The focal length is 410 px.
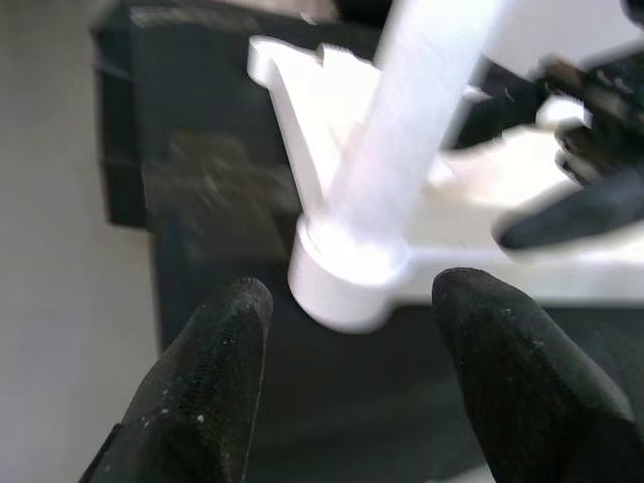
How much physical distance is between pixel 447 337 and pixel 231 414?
0.05m

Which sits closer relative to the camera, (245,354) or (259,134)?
(245,354)

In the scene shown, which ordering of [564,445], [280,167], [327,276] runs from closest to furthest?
1. [564,445]
2. [327,276]
3. [280,167]

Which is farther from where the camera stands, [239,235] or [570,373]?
[239,235]

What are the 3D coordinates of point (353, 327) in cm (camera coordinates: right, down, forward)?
(1.4, 5.0, 23.4)

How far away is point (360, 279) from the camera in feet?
0.68

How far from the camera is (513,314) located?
0.07m

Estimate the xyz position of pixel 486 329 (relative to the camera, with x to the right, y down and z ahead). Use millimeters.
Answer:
(29, 16, 75)

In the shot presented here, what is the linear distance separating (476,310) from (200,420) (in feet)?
0.17

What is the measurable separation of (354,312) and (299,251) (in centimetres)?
4.5

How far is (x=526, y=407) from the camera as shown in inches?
2.52

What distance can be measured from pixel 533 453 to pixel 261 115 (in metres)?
0.38

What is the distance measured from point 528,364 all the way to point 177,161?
11.30 inches

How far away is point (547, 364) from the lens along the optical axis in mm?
63

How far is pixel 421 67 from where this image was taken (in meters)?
0.16

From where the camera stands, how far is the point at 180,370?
6.4 centimetres

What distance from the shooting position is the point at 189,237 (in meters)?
0.24

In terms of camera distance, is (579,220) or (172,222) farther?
(172,222)

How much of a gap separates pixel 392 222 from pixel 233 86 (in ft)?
0.99

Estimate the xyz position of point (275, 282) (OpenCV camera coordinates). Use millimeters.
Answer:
(-31, 24, 236)

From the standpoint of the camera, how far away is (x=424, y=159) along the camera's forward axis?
18.5cm

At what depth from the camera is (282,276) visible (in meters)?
0.24

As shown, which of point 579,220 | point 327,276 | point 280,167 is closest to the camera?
point 579,220
